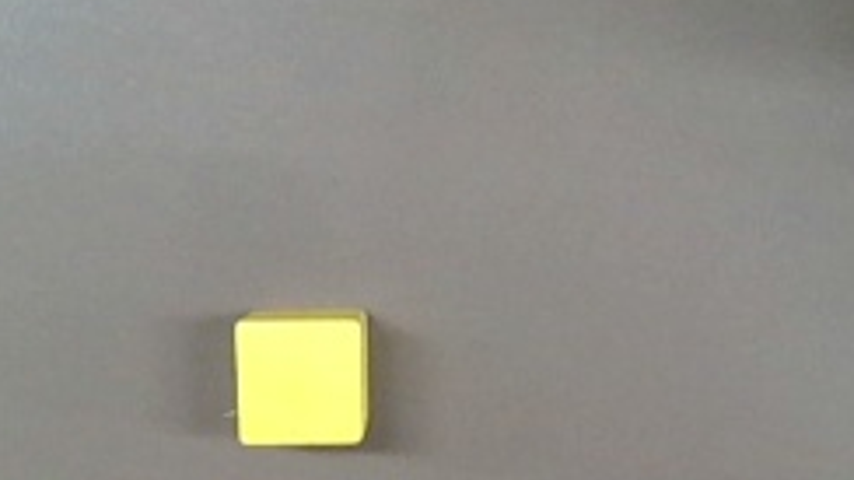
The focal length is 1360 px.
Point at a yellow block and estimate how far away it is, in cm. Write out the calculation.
Location: (302, 362)
Endpoints: (301, 313), (301, 446)
Apparent size = 446 - 313 = 133 px
True size ≈ 5.2 cm
Distance = focal length × true size / apparent size = 1360 × 5.2 / 133 = 53.2 cm
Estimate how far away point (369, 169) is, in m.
0.572
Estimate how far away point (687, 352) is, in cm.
58.2
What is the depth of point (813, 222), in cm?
57.3
